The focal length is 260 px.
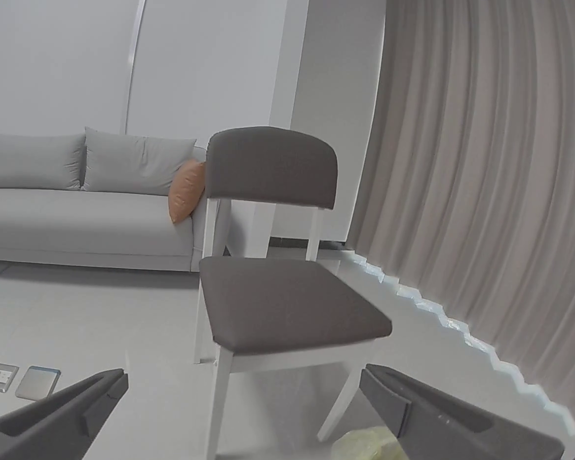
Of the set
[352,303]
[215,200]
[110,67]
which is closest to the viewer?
[352,303]

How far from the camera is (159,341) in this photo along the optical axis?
0.838 meters

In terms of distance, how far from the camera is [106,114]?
143.6 centimetres

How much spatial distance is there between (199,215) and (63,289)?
79.1 cm

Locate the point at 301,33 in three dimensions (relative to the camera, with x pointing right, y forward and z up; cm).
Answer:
(10.8, 112.8, 99.2)

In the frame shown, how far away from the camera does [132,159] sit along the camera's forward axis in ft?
4.389

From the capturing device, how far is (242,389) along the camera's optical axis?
0.739 m

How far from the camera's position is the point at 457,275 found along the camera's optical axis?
1.510m

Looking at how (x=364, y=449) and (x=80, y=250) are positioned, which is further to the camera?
(x=80, y=250)

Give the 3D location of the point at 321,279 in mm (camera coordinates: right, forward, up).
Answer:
(92, 674, -129)

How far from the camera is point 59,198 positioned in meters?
1.008

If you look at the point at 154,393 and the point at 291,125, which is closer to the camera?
the point at 154,393

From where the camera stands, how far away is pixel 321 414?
71.2 cm

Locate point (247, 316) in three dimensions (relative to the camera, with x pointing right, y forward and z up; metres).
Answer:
(-0.068, 0.434, -0.153)

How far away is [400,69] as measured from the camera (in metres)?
1.949

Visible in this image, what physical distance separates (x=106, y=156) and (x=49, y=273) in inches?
30.41

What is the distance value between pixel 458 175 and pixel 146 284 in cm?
200.3

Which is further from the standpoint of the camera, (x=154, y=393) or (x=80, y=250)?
(x=80, y=250)

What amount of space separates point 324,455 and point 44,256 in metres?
1.413

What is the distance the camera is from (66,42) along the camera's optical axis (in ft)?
3.748

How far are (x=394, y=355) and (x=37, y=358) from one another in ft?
4.792

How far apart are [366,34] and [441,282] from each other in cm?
214.5

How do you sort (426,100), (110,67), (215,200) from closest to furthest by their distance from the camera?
(215,200), (110,67), (426,100)
